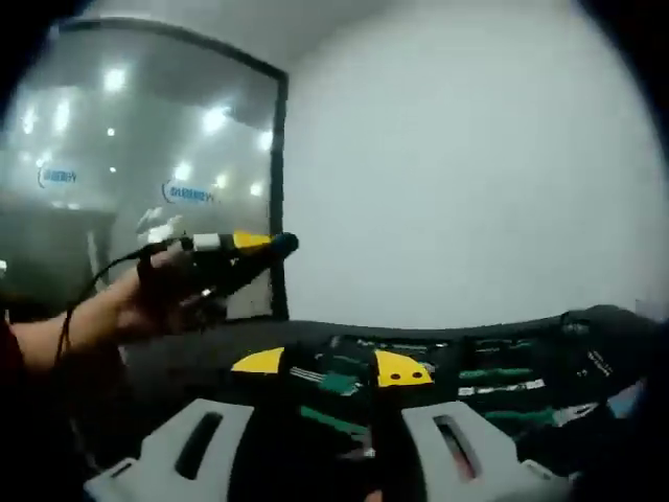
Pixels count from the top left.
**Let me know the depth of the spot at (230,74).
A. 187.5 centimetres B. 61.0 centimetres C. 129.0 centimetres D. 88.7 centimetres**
D

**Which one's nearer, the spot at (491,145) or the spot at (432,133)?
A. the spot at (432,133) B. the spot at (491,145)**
B

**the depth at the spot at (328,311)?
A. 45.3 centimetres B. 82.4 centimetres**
B

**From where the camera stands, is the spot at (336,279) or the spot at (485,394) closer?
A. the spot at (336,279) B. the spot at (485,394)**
B

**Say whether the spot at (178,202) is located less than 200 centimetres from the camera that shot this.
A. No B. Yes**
B

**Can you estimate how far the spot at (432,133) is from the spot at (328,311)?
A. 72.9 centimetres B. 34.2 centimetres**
A

